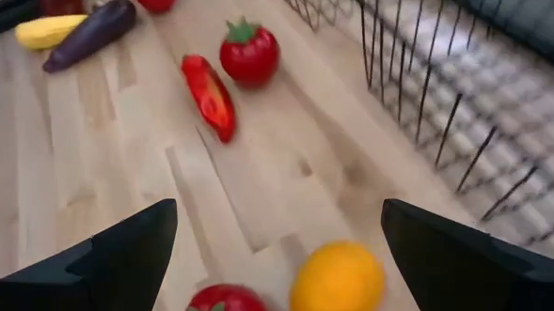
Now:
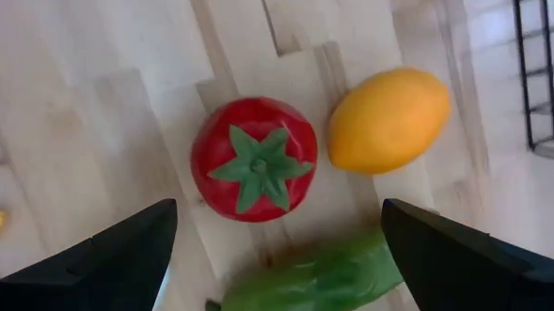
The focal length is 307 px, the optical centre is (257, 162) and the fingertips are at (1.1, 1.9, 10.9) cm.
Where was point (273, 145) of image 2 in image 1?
out of view
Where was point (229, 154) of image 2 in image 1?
out of view
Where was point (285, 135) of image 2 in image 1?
[223, 309]
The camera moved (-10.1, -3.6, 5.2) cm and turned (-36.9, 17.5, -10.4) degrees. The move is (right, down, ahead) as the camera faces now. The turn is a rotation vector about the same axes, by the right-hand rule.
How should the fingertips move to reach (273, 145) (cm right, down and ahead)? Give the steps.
Same point in image 1: out of view, so can't triangulate
Depth ≈ 14.1 cm
Right of the camera = (x - centre x) · depth / focal length = (273 - 257) · 14.1 / 307 = 0.7 cm
Down from the camera = (y - centre y) · depth / focal length = (145 - 162) · 14.1 / 307 = -0.8 cm
Offset = (right, down, depth) - fingertips = (0.7, -0.8, 14.1) - (1.1, 1.9, 10.9) = (-0.4, -2.7, 3.2) cm
Would closing now pinch that exact spot? no
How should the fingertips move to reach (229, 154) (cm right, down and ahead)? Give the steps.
Same point in image 1: out of view, so can't triangulate
Depth ≈ 14.4 cm
Right of the camera = (x - centre x) · depth / focal length = (229 - 257) · 14.4 / 307 = -1.3 cm
Down from the camera = (y - centre y) · depth / focal length = (154 - 162) · 14.4 / 307 = -0.4 cm
Offset = (right, down, depth) - fingertips = (-1.3, -0.4, 14.4) - (1.1, 1.9, 10.9) = (-2.4, -2.3, 3.5) cm
Would closing now pinch that exact spot? no
